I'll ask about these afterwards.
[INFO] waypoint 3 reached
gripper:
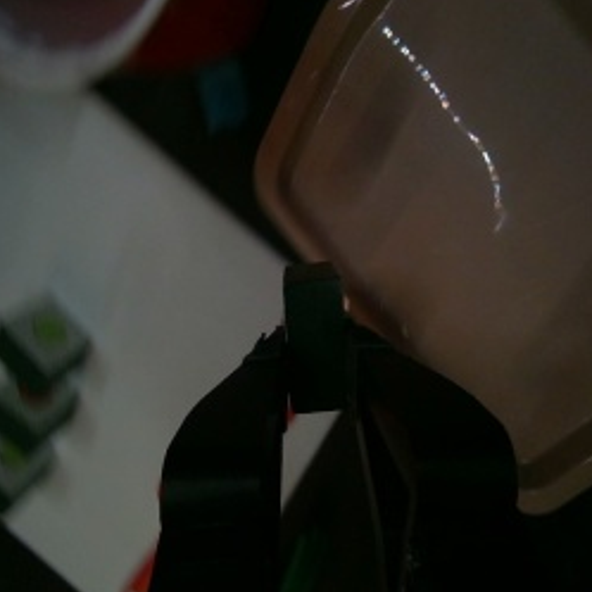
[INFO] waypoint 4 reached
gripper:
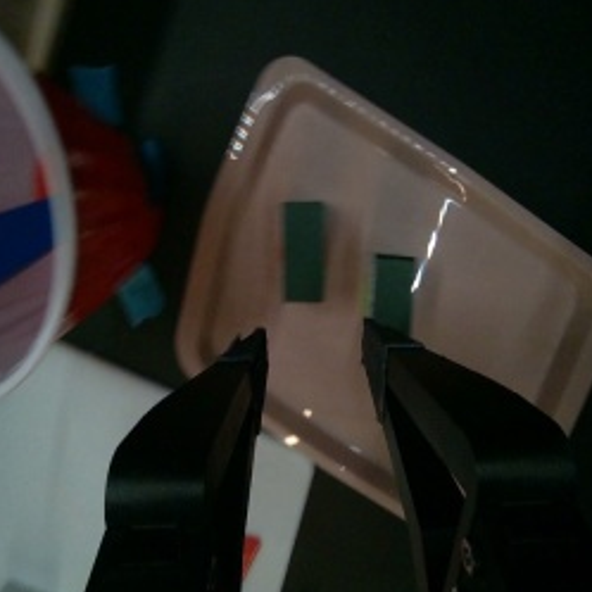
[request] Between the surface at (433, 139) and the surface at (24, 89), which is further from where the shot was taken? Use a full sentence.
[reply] Between the surface at (24, 89) and the surface at (433, 139), the object deeper in the scene is the surface at (433, 139).
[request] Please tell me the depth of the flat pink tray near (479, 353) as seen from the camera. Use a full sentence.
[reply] Looking through the camera, the flat pink tray near (479, 353) is about 21.3 cm away.
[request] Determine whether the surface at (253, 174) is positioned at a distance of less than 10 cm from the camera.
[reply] Nope.
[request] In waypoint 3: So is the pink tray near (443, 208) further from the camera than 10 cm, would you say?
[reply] Yep.
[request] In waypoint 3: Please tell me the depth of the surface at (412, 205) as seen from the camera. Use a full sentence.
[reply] The distance between the lens and the surface at (412, 205) is 18.9 cm.
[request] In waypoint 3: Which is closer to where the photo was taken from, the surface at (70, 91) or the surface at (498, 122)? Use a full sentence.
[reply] Of the surface at (498, 122) and the surface at (70, 91), the one nearer the lens is the surface at (498, 122).
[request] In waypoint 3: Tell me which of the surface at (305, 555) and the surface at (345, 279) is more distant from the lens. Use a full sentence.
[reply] When the surface at (305, 555) and the surface at (345, 279) are compared by camera distance, the farther is the surface at (305, 555).
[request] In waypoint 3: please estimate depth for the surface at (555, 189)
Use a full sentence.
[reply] The camera is separated from the surface at (555, 189) by 17.4 cm.
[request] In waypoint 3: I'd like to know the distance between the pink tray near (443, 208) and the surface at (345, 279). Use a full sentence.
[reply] The 3D distance between the pink tray near (443, 208) and the surface at (345, 279) comes to 5.6 cm.
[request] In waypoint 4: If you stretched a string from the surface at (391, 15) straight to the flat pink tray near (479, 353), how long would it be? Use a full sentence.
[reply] distance from the surface at (391, 15) to the flat pink tray near (479, 353) is roughly 14.7 cm
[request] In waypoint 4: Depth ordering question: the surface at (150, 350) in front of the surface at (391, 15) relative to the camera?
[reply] Nope.
